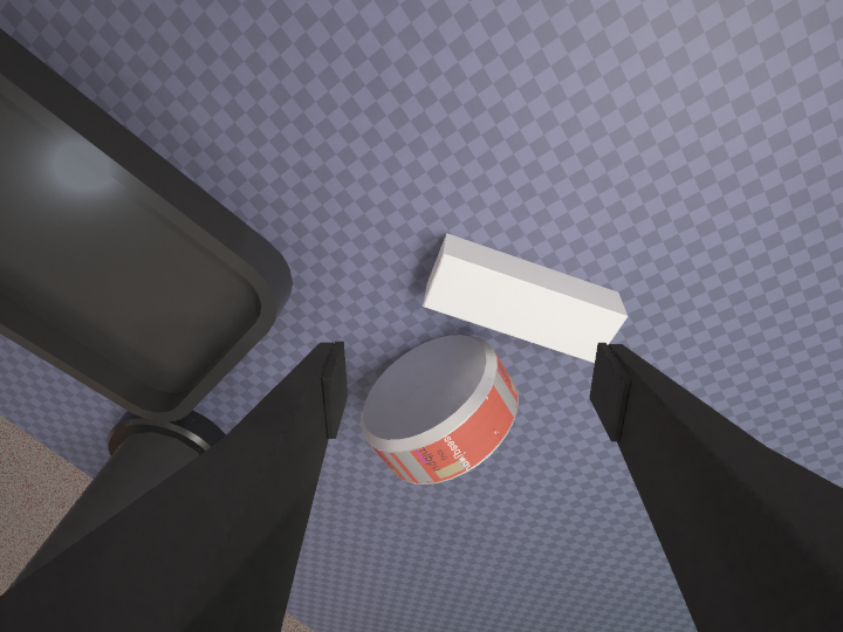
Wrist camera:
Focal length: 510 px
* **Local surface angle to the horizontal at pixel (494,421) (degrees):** 53
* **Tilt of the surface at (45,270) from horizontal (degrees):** 0
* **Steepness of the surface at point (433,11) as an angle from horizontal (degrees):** 0
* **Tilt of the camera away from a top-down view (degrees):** 35
